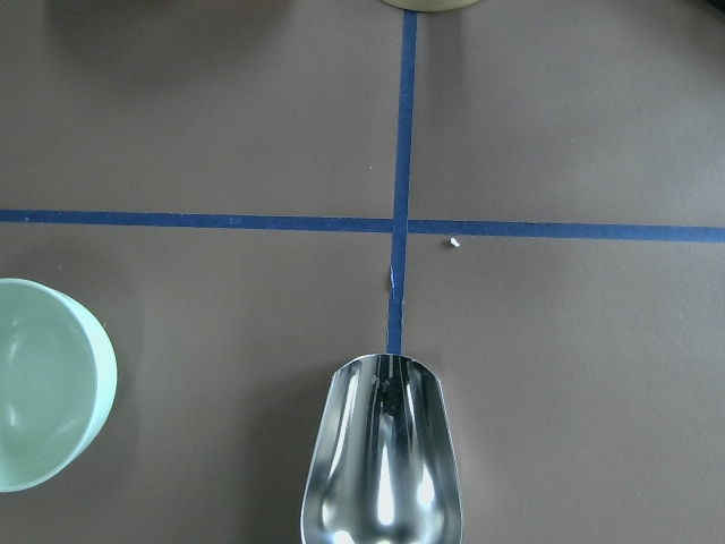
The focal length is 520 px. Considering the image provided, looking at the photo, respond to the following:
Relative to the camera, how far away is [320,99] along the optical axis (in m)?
0.383

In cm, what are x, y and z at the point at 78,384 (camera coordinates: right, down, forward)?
(-21.0, 8.4, 38.5)

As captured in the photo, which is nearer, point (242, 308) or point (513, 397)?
point (513, 397)

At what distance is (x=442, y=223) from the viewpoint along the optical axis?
1.198 ft

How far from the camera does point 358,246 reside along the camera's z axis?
1.217 feet

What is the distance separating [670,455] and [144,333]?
0.369 m

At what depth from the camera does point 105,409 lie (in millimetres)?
369

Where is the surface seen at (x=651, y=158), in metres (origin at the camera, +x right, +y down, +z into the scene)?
(0.194, -0.076, 0.352)

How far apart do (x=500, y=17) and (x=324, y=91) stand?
5.33 inches

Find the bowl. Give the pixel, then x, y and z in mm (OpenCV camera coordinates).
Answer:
(41, 398), at (-237, 94, 384)

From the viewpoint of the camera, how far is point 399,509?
0.324 metres

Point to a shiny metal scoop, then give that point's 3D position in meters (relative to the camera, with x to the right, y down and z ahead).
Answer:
[383, 453], at (0.012, 0.116, 0.332)

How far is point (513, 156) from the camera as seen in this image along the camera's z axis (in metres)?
0.363

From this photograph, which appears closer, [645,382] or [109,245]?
[645,382]

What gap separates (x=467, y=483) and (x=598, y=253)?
0.177m

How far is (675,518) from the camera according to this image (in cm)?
33.2

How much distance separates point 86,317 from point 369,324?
0.646 ft

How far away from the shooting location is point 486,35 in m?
0.373

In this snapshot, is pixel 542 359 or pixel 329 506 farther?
pixel 542 359
